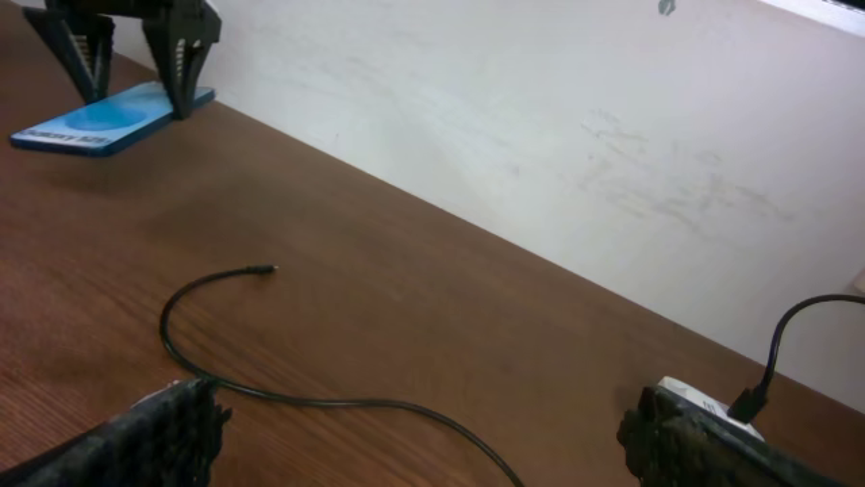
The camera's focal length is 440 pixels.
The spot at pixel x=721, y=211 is 159 millimeters above the tabletop.
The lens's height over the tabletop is 246 millimeters.
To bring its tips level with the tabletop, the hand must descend 175 millimeters.
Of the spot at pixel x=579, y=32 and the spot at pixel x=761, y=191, the spot at pixel x=579, y=32 is higher.
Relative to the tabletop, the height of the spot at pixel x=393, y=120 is 92 millimeters.
